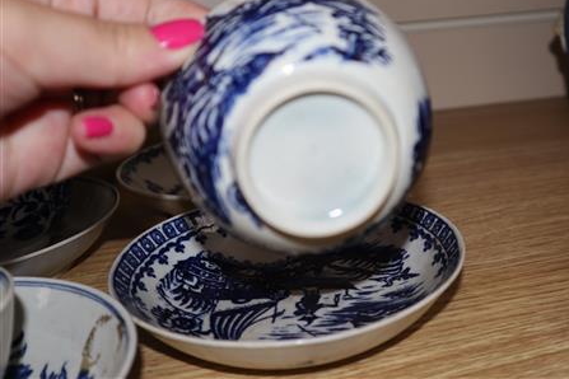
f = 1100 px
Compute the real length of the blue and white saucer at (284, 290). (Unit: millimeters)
121 millimeters
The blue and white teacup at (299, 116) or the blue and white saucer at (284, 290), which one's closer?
the blue and white teacup
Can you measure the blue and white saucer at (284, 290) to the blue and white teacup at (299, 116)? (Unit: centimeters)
9.8 centimeters
